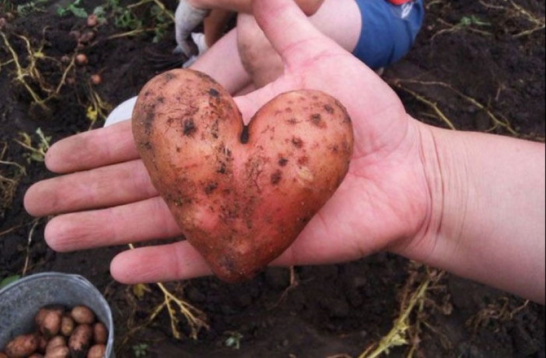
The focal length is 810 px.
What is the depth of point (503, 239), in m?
0.343
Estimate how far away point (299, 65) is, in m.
0.400
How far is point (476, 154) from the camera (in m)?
0.377
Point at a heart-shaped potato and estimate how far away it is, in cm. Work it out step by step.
Position in the image: (239, 165)
Edges: (132, 123), (327, 198)
Span in pixels = sqrt((327 - 132)^2 + (198 - 123)^2) = 209 px
Real span ≈ 9.3 cm
Depth = focal length * real span / span in pixels = 810 * 9.3 / 209 = 36.0 cm
